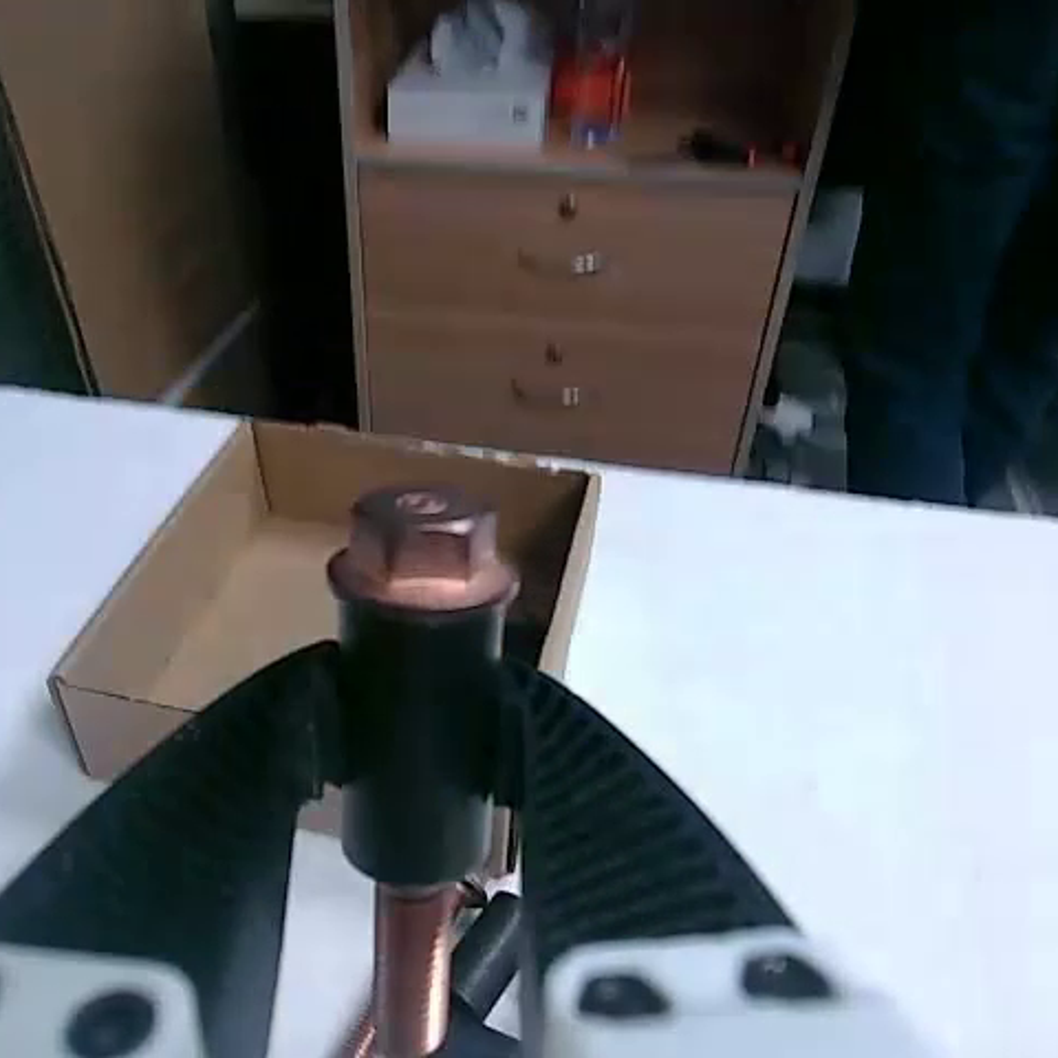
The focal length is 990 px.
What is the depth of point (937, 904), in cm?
30.6
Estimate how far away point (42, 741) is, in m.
0.352
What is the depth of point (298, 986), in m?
0.285
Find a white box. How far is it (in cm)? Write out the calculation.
Location: (497, 109)
Opposite edges: (388, 97), (545, 103)
Span in pixels = √((545 − 388)² + (103 − 97)²) = 157 px
Physical span ≈ 17.9 cm
Depth = focal length × physical span ÷ span in pixels = 990 × 17.9 ÷ 157 = 112.9 cm
